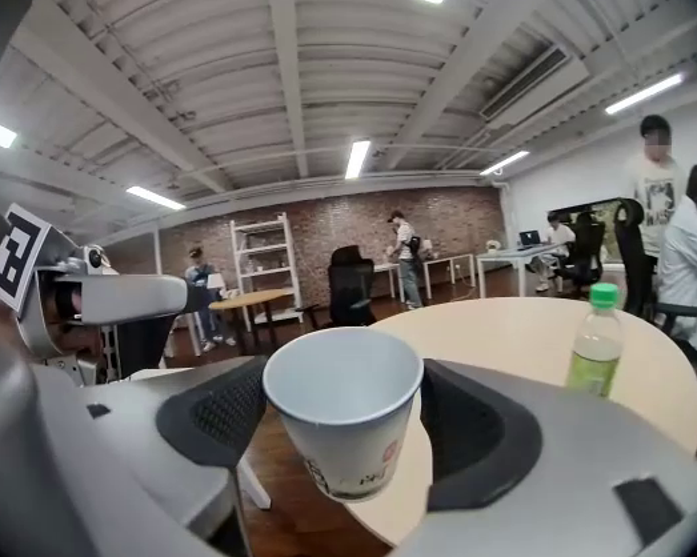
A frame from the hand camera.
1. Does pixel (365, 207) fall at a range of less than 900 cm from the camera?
Yes
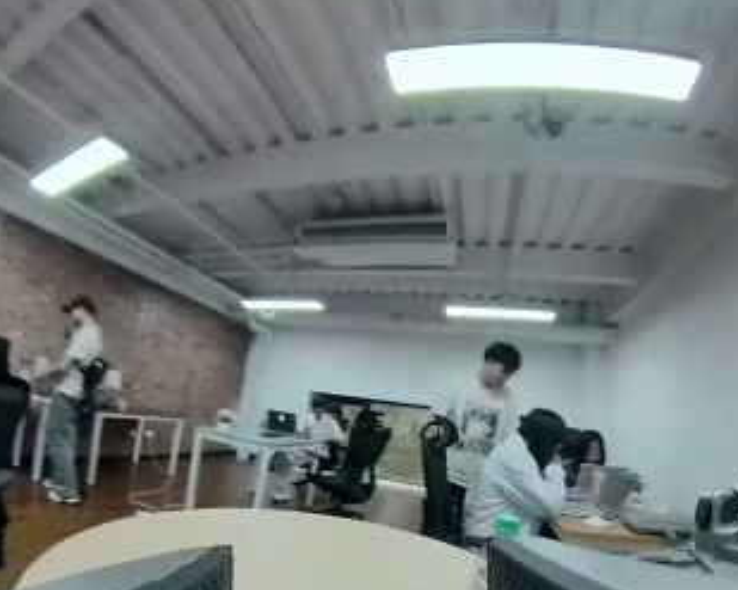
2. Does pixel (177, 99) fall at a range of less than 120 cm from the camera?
No
